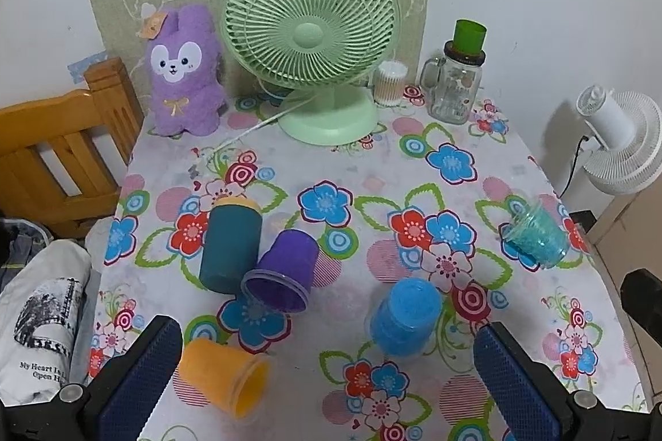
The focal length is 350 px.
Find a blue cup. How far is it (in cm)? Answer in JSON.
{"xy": [402, 321], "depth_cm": 30.7}
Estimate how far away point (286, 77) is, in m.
0.43
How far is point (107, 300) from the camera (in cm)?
39.3
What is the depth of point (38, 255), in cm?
57.3
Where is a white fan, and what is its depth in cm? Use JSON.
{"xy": [615, 173], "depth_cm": 63.1}
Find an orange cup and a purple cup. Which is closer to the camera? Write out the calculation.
Orange cup: at (231, 378), depth: about 28.3 cm
Purple cup: at (288, 264), depth: about 35.9 cm
Comparison: 28.3 < 35.9
Closer to the camera: orange cup
